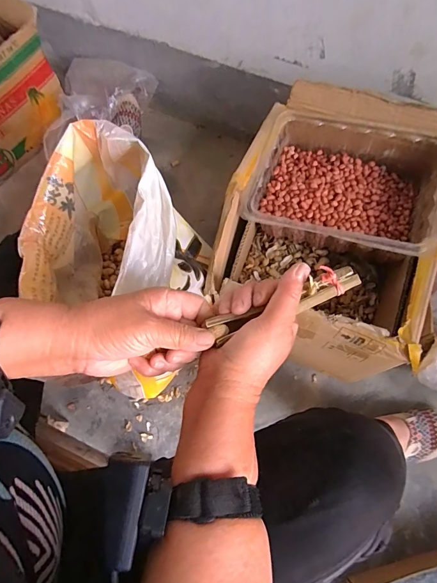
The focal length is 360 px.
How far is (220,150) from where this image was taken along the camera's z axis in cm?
100.0

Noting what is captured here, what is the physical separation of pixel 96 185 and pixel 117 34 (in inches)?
21.10

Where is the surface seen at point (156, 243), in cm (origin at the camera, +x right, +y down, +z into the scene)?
(-7.3, -5.6, 43.5)

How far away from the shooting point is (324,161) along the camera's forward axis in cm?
72.1

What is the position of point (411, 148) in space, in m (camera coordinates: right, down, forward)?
(0.350, -0.258, 0.671)

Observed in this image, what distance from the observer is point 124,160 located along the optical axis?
54.3cm

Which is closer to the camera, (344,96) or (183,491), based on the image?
(183,491)

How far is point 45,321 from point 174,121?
910 millimetres

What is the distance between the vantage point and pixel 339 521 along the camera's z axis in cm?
26.8

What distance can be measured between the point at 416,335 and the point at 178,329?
0.403 metres

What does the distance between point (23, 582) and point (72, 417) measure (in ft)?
1.943

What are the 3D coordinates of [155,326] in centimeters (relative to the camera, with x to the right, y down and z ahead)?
(-5.0, 2.8, 28.5)

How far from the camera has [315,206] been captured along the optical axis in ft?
2.201

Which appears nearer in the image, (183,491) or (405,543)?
(183,491)

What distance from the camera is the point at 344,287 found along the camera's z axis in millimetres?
321

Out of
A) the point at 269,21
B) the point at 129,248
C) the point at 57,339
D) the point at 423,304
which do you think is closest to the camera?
the point at 57,339

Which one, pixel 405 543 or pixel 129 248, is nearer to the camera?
pixel 129 248

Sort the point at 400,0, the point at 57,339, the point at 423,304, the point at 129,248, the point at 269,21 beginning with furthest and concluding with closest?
the point at 269,21, the point at 400,0, the point at 423,304, the point at 129,248, the point at 57,339

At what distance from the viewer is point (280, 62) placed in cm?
78.0

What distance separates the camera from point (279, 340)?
290 millimetres

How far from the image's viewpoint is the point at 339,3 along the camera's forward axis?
2.144 ft

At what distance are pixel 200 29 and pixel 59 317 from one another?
779 millimetres

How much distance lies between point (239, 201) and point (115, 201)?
0.773 feet
